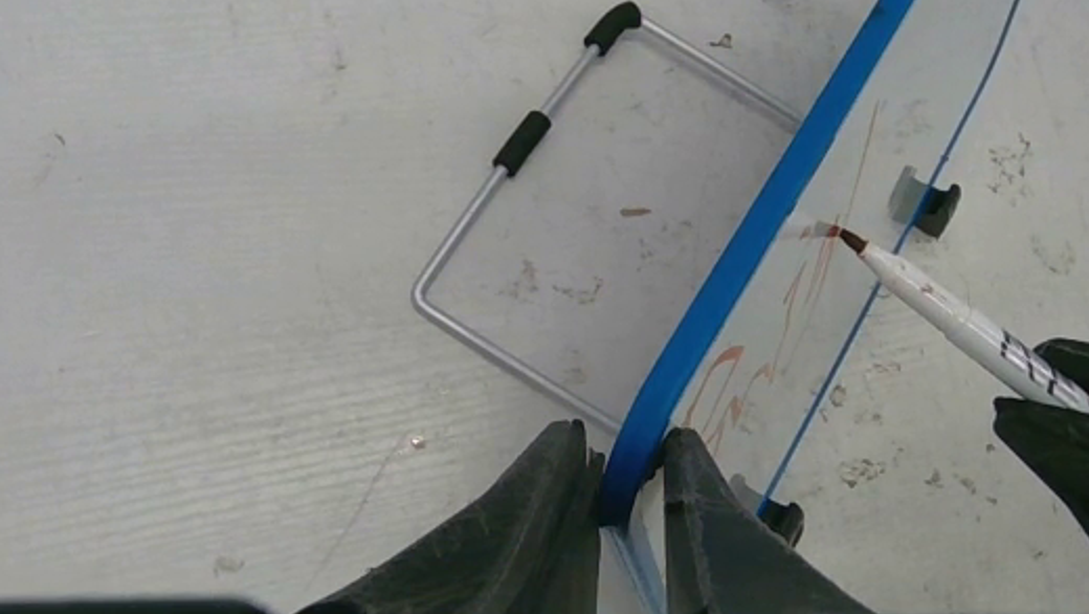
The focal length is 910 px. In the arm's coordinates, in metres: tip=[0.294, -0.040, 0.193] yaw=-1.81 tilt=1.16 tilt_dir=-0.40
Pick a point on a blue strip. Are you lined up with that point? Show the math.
Blue strip: at (683, 353)
Spot straight below the gripper: (473, 511)
Error right in the image ≈ 0.002 m
Error up in the image ≈ 0.011 m
Image right, in the arm's axes = (cos(yaw), sin(yaw)) = (cos(-1.81), sin(-1.81)) = (-0.237, -0.972)
Image up, in the arm's axes = (-sin(yaw), cos(yaw)) = (0.972, -0.237)
Move = error right × image right + error up × image up = 0.002 × (-0.237, -0.972) + 0.011 × (0.972, -0.237) = (0.010, -0.005) m
New position = tip + move = (0.294, -0.040) + (0.010, -0.005) = (0.304, -0.045) m
Length of the move = √(0.010² + (-0.005)²) = 0.011 m
Lined up (within 0.02 m)? 0.011 < 0.02, so yes
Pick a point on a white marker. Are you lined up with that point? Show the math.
White marker: at (979, 336)
Spot straight below the gripper: (473, 511)
Error right in the image ≈ 0.092 m
Error up in the image ≈ 0.033 m
Image right, in the arm's axes = (cos(yaw), sin(yaw)) = (cos(-1.81), sin(-1.81)) = (-0.237, -0.972)
Image up, in the arm's axes = (-sin(yaw), cos(yaw)) = (0.972, -0.237)
Move = error right × image right + error up × image up = 0.092 × (-0.237, -0.972) + 0.033 × (0.972, -0.237) = (0.010, -0.097) m
New position = tip + move = (0.294, -0.040) + (0.010, -0.097) = (0.304, -0.137) m
Length of the move = √(0.010² + (-0.097)²) = 0.098 m
Lined up (within 0.02 m)? 0.098 ≥ 0.02, so no
